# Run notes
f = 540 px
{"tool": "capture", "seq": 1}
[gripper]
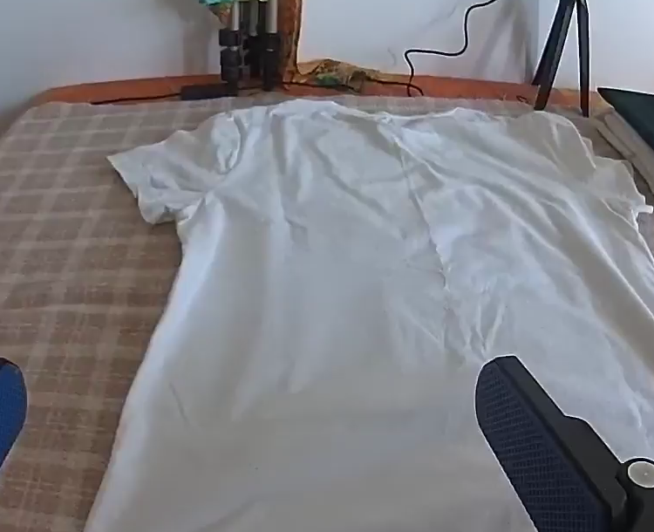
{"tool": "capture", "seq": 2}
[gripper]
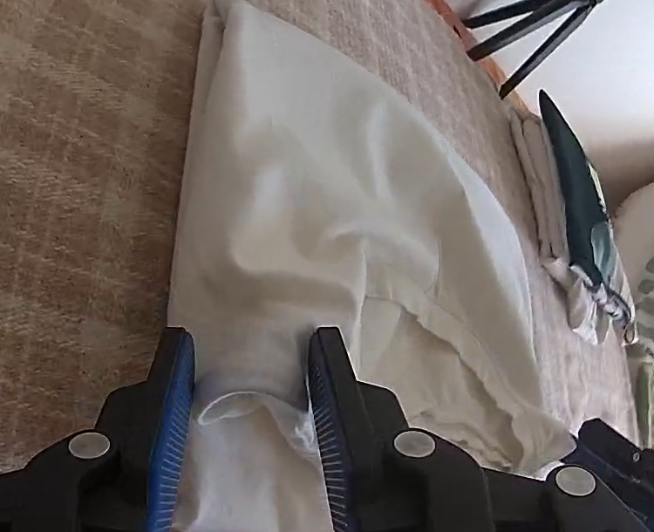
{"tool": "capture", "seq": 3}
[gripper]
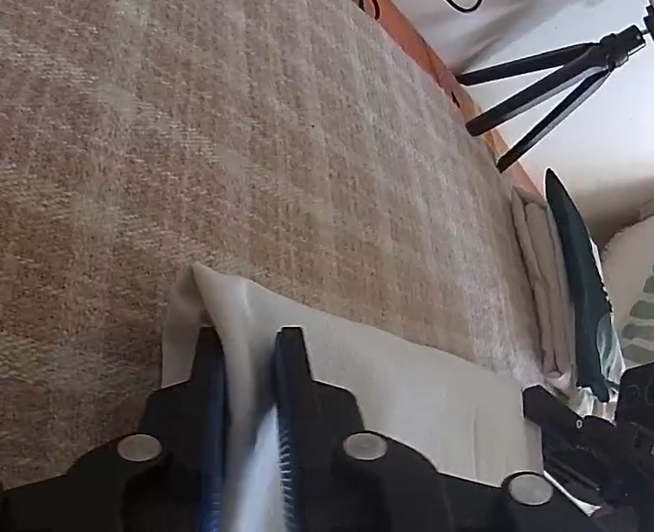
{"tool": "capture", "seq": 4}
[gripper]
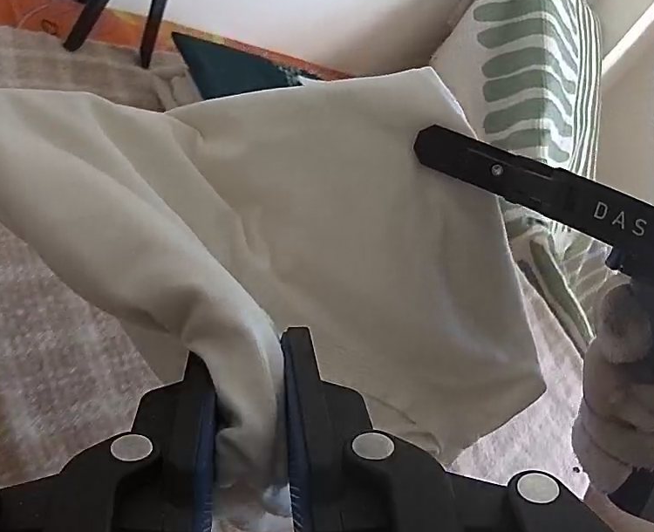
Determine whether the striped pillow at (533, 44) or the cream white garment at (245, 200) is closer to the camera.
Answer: the cream white garment
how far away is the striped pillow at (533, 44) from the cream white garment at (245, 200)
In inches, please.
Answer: around 28.2 inches
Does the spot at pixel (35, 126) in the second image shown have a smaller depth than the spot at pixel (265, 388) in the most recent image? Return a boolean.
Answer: false
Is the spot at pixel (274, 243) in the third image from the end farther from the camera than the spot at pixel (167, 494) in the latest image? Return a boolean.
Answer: true
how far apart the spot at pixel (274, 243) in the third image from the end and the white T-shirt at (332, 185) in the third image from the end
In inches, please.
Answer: around 1.6 inches
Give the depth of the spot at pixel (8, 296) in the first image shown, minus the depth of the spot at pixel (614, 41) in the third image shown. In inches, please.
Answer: -3.4 inches
